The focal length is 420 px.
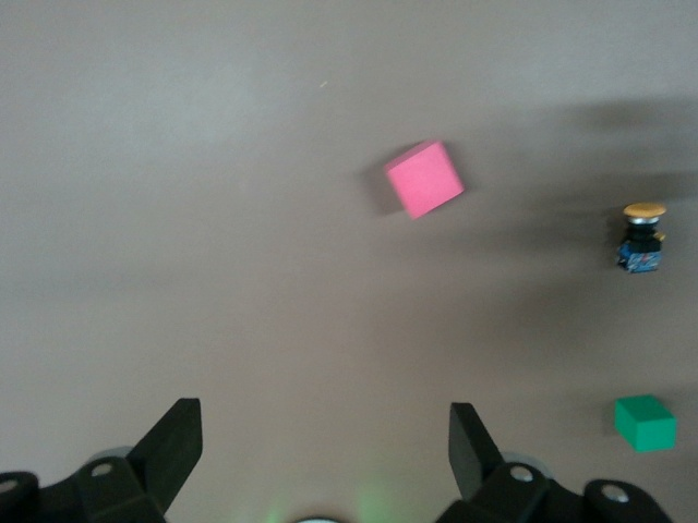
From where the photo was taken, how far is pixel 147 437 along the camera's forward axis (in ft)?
0.400

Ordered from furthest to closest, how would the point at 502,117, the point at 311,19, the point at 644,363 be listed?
the point at 644,363 → the point at 502,117 → the point at 311,19

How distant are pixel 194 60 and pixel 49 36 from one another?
15.5 cm

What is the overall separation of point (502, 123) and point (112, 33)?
43.6 centimetres

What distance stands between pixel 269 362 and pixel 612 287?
46.0 cm

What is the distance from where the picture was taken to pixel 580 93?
18.27 inches

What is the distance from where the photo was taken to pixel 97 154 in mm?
490

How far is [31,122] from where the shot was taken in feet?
1.574

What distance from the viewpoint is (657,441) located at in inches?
21.74

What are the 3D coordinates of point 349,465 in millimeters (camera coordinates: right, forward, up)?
(-4, 634, -301)

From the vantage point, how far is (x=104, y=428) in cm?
61.8

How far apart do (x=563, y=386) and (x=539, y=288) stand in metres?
0.157

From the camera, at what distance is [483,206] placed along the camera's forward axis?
50.6 centimetres

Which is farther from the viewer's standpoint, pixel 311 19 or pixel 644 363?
pixel 644 363

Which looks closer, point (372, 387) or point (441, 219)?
point (441, 219)

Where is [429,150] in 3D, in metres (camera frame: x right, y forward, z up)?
(0.078, 0.429, 0.117)

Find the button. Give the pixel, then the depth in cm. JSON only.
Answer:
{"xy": [642, 233], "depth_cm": 48.9}

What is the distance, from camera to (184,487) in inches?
25.66
